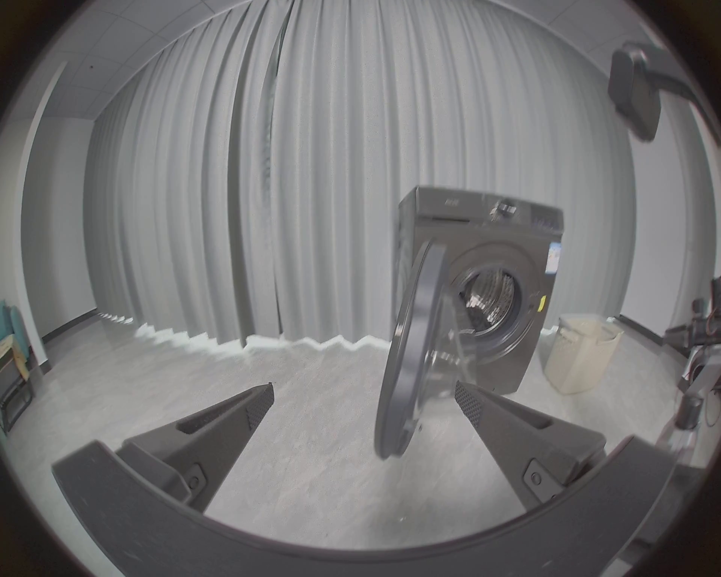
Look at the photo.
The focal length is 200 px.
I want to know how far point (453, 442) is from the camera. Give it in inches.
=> I'd say 22.4 inches.
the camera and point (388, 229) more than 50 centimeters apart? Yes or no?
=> yes
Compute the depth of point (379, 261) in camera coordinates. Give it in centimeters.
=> I'd estimate 107.1 centimeters.
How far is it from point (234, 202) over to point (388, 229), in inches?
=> Approximately 34.1 inches.
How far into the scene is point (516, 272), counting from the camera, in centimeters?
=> Its depth is about 56.6 centimeters.
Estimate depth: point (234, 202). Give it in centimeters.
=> The camera is 91.9 centimeters from point (234, 202).
